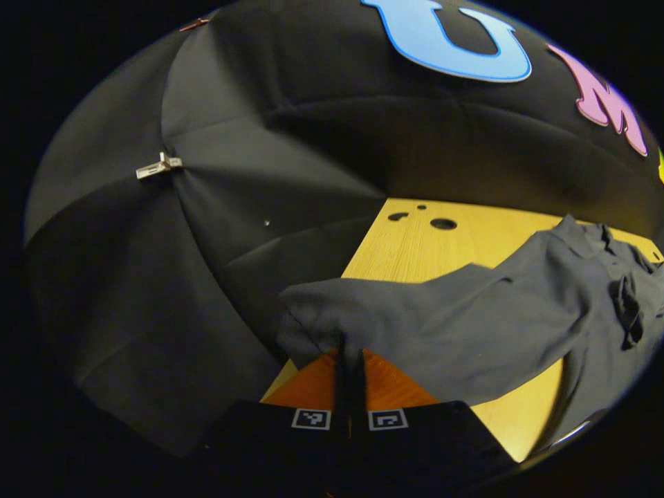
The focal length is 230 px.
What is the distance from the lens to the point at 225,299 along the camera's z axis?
0.454m

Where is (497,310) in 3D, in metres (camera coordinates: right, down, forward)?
(0.177, 0.075, 0.181)

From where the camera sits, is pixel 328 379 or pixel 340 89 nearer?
pixel 328 379

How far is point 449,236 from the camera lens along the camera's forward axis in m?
0.365

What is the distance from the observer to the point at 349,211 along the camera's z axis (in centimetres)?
53.8

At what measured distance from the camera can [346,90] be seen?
0.333 meters

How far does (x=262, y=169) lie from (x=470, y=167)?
1.505 feet

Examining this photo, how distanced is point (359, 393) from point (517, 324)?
0.629 ft

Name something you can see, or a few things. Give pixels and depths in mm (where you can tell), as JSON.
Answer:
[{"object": "table", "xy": [414, 242], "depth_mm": 376}, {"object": "cuff", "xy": [317, 321]}, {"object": "sleeve", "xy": [463, 325], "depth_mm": 175}]

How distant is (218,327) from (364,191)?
1.677ft

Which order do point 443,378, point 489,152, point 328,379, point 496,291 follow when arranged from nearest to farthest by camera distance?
point 328,379
point 443,378
point 496,291
point 489,152

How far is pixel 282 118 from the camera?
414 millimetres

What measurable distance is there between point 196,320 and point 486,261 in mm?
590

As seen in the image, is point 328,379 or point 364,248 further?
point 364,248

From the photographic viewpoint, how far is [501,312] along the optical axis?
0.177m

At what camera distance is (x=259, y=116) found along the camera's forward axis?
41.0 centimetres

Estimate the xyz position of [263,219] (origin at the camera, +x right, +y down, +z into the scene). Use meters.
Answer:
(-0.159, -0.077, 0.488)

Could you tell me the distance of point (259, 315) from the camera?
0.517 meters
